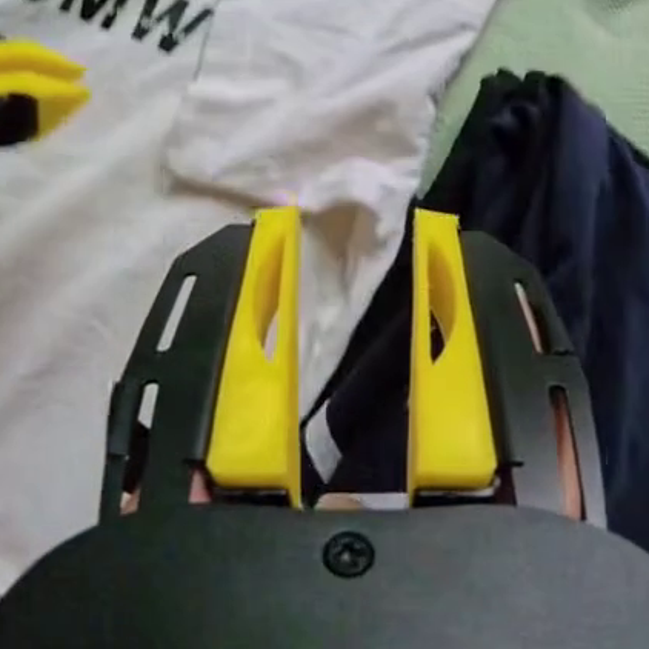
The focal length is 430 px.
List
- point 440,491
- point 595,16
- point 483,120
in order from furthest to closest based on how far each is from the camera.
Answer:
point 595,16 > point 483,120 > point 440,491

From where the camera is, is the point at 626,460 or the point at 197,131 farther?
the point at 197,131

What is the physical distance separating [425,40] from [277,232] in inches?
7.70

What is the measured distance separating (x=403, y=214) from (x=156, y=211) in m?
0.125

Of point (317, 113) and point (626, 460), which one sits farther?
point (317, 113)

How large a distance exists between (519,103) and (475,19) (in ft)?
0.320

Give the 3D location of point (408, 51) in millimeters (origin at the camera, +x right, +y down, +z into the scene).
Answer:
(47, -157, 211)

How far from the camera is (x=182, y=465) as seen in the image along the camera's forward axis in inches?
2.67

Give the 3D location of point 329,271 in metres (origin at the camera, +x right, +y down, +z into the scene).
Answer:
(0.002, -0.026, 0.208)

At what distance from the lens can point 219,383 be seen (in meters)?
0.078

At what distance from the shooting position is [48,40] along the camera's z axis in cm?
19.6

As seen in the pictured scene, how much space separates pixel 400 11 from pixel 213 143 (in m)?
0.142

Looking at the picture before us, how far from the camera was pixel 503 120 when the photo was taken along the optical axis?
176 millimetres

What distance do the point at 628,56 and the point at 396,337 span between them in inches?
11.62

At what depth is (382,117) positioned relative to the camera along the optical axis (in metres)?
0.208

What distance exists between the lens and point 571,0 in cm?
22.6

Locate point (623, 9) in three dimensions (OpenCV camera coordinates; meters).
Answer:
(0.248, -0.248, 0.231)

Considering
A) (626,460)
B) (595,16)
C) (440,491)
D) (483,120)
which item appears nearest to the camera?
(440,491)

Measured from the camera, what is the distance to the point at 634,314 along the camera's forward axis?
0.513ft

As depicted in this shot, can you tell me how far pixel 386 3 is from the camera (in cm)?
20.9

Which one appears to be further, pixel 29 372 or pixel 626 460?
pixel 29 372

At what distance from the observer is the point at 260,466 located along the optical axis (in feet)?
0.223

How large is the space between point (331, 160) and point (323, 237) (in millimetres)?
40
